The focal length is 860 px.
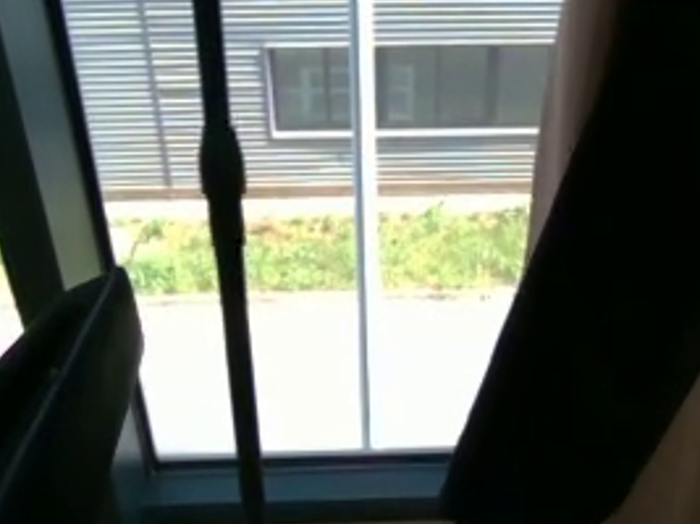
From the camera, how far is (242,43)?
3.836ft

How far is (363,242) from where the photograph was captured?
1.318 metres

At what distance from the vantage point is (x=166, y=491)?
55.90 inches

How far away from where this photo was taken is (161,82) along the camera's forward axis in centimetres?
114.3

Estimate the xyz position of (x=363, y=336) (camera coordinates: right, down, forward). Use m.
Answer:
(0.023, 0.124, 1.402)

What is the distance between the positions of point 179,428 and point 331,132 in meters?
0.576

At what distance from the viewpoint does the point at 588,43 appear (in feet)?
2.708

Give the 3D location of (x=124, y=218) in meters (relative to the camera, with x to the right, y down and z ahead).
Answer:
(-0.321, -0.060, 1.256)

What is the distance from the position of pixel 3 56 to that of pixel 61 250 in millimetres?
240

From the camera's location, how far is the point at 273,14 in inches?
45.10

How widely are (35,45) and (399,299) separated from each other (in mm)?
630

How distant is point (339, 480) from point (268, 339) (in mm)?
271

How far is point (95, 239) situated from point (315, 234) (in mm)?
314

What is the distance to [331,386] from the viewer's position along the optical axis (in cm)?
144.5

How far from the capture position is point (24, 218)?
1052mm

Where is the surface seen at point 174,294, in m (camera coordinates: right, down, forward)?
(-0.265, 0.052, 1.321)

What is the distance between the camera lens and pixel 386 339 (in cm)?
140.3

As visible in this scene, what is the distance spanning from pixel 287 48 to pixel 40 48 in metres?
0.306
